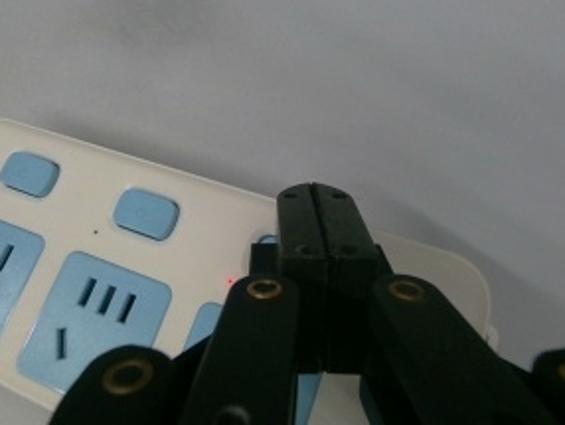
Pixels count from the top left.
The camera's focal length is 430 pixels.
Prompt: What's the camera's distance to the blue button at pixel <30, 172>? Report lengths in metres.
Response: 0.13 metres, roughly.

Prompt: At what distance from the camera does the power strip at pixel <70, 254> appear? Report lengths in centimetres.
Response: I'd say 12 centimetres.

